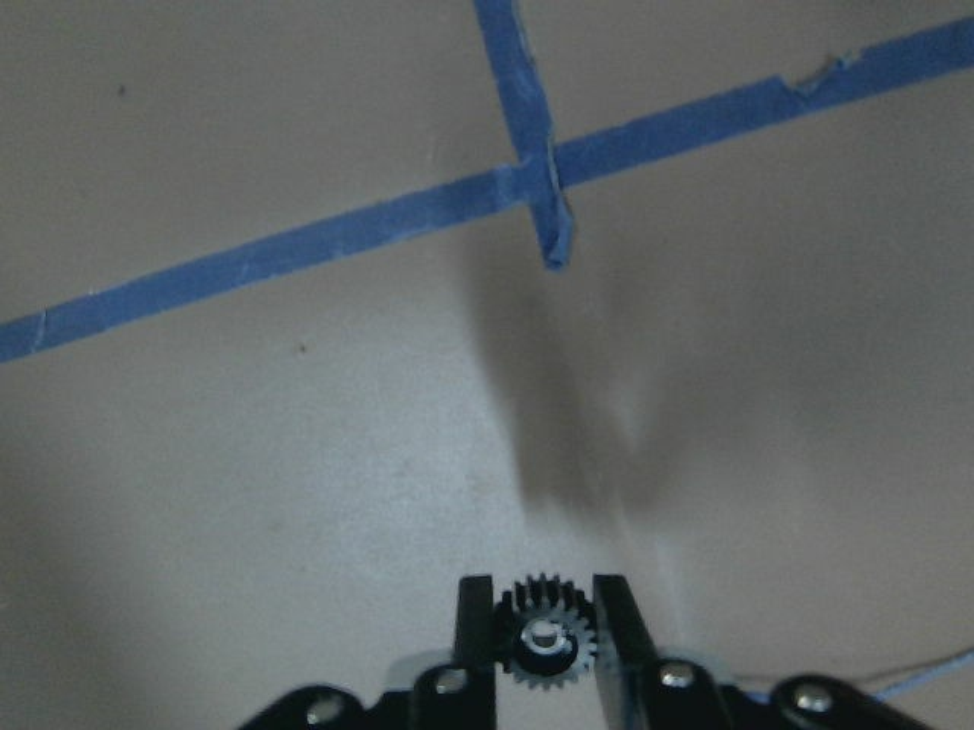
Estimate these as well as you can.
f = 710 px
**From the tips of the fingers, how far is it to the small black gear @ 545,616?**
Roughly 0.7 centimeters.

